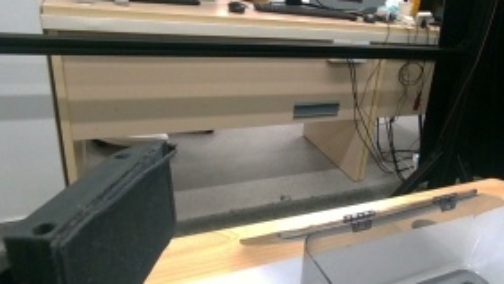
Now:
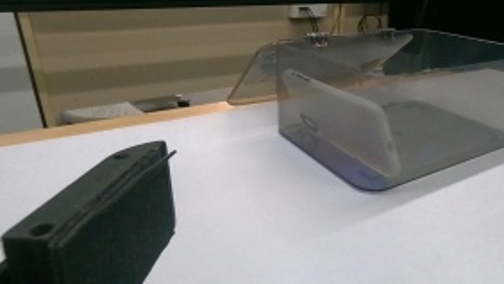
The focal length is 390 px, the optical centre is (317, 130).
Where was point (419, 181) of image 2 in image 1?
out of view
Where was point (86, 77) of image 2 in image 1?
[111, 108]
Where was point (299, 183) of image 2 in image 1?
out of view
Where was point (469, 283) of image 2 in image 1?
out of view
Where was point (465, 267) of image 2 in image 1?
out of view
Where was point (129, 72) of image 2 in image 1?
[155, 105]
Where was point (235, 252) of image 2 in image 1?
out of view
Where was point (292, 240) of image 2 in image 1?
out of view
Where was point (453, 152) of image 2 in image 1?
out of view
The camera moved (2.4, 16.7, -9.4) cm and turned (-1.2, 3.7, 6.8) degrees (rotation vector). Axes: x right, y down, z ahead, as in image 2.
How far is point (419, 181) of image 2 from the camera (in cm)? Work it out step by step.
Match in image 1: out of view, so can't triangulate
Estimated depth: about 33.7 cm
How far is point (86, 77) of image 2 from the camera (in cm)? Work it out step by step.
Match in image 1: (111, 108)
Lens distortion: small
Without the rotation = (111, 108) rotated by (1.2, -3.7, -6.8) degrees = (76, 126)
Parallax in y = 126 - 77 = 49 px
Pixels from centre = 126 - 130 = -4 px
Depth = (focal length * move down - pixels from centre * move ahead) / parallax = (390 * 16.7 - (-4) * (-9.4)) / 49 = (6513 - 37.6) / 49 = 6475.4 / 49 = 132.2 cm
